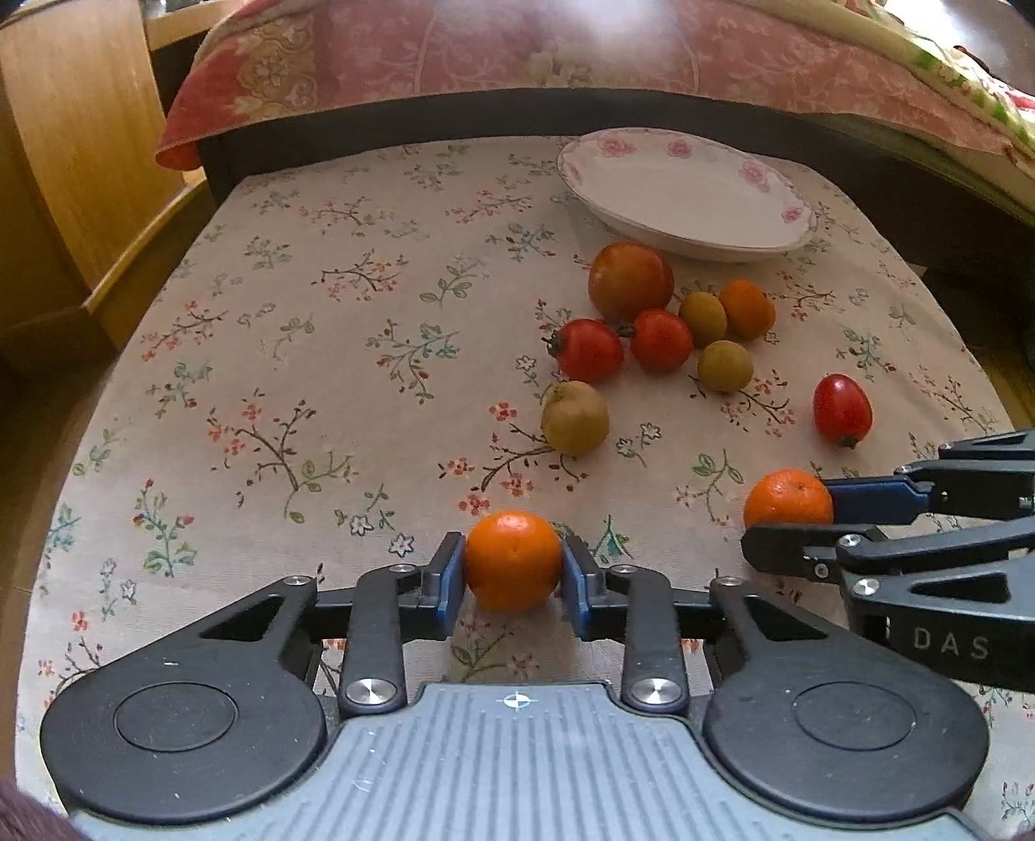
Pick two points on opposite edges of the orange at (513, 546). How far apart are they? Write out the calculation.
Actual size ≈ 3.1 cm
Edges: (513, 510), (513, 611)
Size in the image = 611 - 510 = 101 px
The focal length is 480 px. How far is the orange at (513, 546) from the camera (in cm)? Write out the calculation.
Distance = focal length * actual size / size in the image = 480 * 3.1 / 101 = 14.7 cm
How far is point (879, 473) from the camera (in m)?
0.189
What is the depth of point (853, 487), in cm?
15.1
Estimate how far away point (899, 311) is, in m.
0.254
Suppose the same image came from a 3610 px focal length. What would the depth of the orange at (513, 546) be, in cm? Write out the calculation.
Distance = focal length * actual size / size in the image = 3610 * 3.1 / 101 = 110.8 cm
